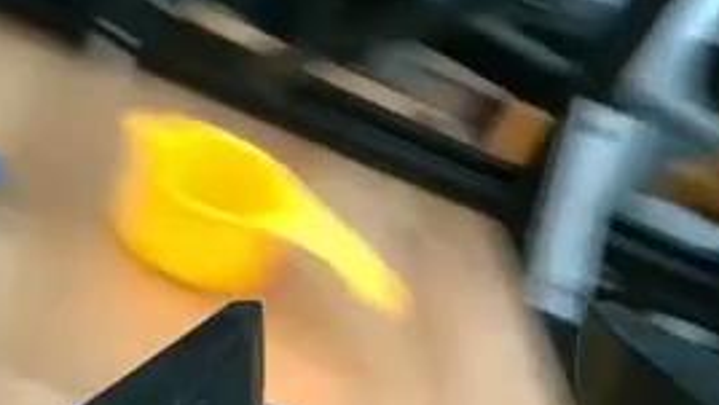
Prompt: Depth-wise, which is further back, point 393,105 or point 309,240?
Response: Point 393,105

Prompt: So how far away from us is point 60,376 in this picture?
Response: 332 mm

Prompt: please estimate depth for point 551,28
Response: 963 mm

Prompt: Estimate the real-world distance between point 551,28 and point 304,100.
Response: 428 mm

